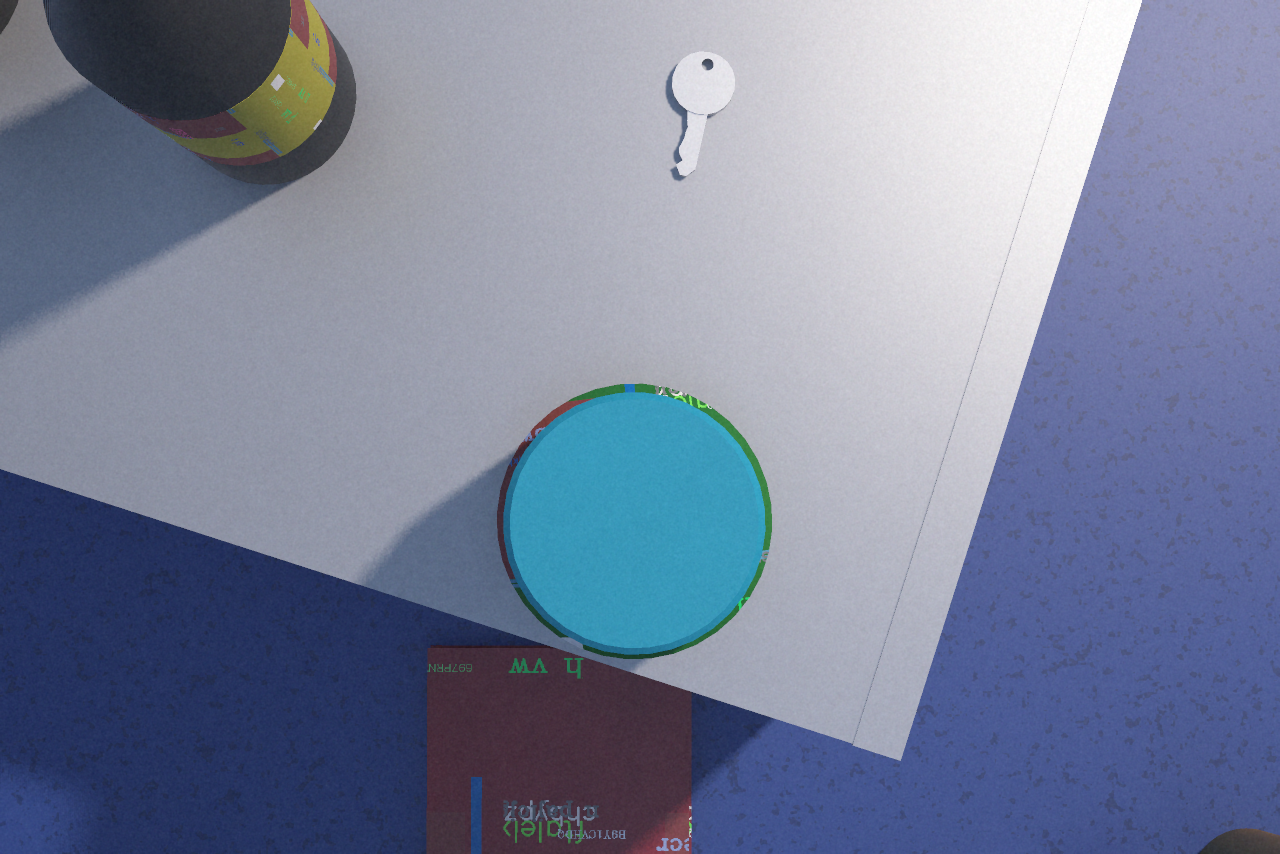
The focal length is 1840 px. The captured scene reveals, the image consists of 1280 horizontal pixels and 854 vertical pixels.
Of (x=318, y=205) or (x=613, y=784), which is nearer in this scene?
(x=318, y=205)

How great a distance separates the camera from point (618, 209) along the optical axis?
2.011 ft

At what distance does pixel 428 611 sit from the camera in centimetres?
86.6

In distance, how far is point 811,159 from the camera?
613 millimetres

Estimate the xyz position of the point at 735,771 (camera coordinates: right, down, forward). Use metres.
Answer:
(0.045, 0.162, 0.864)

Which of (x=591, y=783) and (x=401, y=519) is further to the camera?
(x=591, y=783)

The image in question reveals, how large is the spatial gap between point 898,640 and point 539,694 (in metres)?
0.281

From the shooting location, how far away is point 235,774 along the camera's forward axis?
0.864 m

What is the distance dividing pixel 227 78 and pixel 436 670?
1.406 feet

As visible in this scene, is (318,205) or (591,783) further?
(591,783)

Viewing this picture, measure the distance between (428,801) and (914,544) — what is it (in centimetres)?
33.4

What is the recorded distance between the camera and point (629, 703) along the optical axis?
2.795ft

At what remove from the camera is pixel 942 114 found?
614 millimetres

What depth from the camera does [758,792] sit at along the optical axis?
2.835 ft

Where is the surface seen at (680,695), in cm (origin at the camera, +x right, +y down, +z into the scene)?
(1.9, 12.4, 85.2)

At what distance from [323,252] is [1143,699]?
46.4 cm

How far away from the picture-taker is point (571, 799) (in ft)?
2.792
